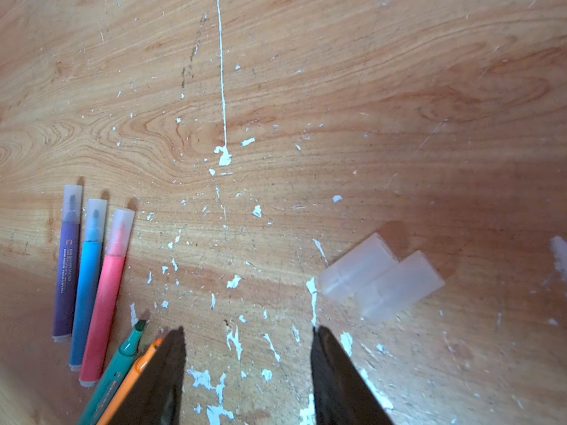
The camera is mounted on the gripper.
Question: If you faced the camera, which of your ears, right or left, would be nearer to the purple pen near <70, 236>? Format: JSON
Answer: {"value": "right"}

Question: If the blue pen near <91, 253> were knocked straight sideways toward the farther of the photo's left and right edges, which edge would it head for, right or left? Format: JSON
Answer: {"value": "right"}

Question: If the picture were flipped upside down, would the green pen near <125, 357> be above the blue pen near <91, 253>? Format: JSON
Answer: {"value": "yes"}

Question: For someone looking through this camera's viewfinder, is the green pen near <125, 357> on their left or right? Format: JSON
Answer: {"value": "left"}

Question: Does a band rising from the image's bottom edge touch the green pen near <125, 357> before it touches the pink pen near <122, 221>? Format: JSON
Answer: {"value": "yes"}

